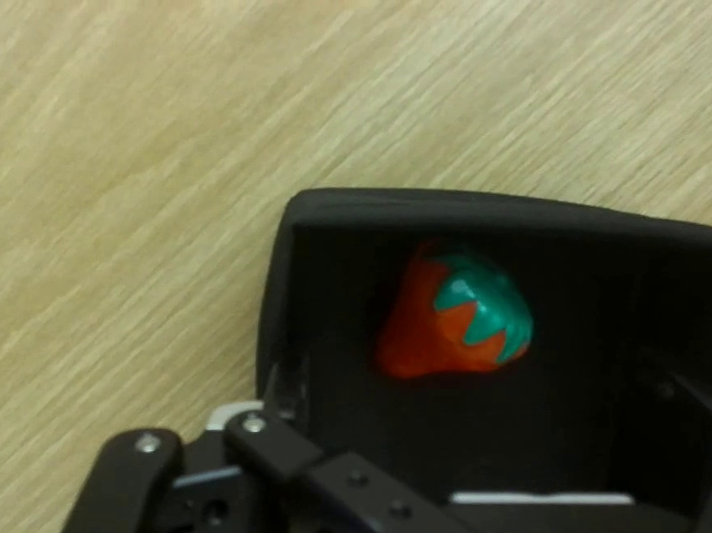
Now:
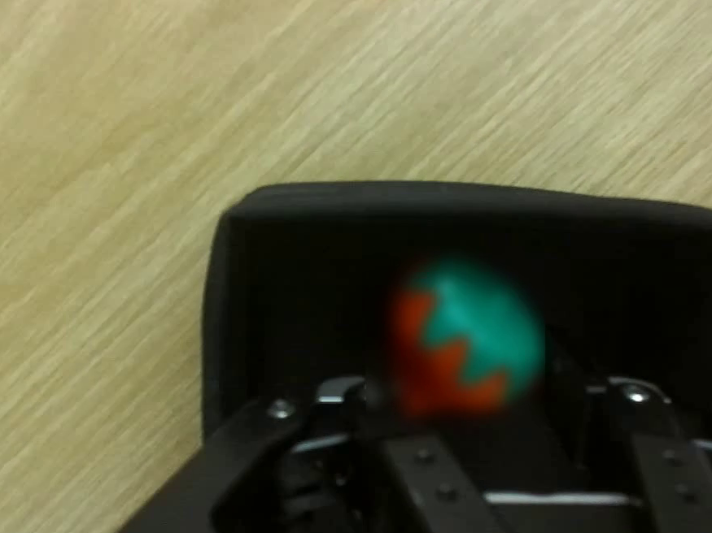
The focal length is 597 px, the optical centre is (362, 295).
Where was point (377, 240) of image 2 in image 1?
[404, 244]
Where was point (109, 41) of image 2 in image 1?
[156, 53]
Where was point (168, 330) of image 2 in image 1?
[204, 324]
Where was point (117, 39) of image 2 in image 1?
[164, 51]
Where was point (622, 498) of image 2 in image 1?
on the gripper
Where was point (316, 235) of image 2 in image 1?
[346, 238]
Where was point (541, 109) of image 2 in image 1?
[557, 123]
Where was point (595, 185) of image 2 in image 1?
[605, 195]
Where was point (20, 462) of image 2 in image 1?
[62, 446]
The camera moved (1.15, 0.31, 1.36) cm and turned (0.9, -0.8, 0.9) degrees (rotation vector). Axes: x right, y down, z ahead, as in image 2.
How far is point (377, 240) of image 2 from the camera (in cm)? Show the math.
In image 1: (404, 244)
Lens distortion: small
Without the rotation = (404, 244) rotated by (-0.9, 0.8, -0.9) degrees = (412, 253)
Parallax in x = 412 − 377 = 35 px
Pixels from centre = 412 − 362 = 50 px
Depth = (focal length × move right − pixels from centre × move ahead) / parallax = (597 × 1.15 − 50 × 1.36) / 35 = (686.55 − 68) / 35 = 618.55 / 35 = 17.7 cm
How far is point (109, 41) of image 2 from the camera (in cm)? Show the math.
In image 1: (156, 53)
Lens distortion: small
Without the rotation = (156, 53) rotated by (-0.9, 0.8, -0.9) degrees = (163, 68)
Parallax in x = 163 − 109 = 54 px
Pixels from centre = 163 − 362 = -199 px
Depth = (focal length × move right − pixels from centre × move ahead) / parallax = (597 × 1.15 − (-199) × 1.36) / 54 = (686.55 − (-270.64)) / 54 = 957.19 / 54 = 17.7 cm
